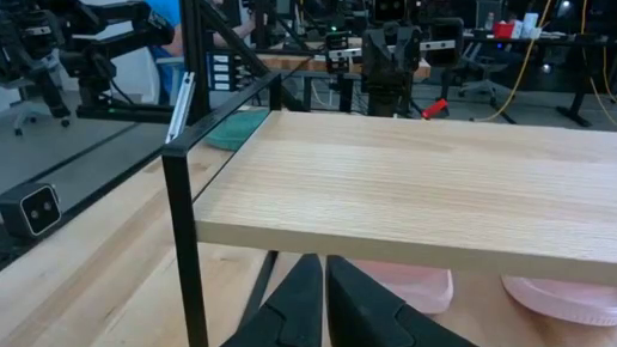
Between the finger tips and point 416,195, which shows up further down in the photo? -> the finger tips
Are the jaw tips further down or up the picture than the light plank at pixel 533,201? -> down
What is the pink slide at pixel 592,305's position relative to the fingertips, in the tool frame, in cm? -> right by 24.9; down by 14.7; forward by 19.0
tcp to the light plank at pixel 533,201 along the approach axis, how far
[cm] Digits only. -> 8.8
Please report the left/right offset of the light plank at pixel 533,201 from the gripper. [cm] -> right by 11.0
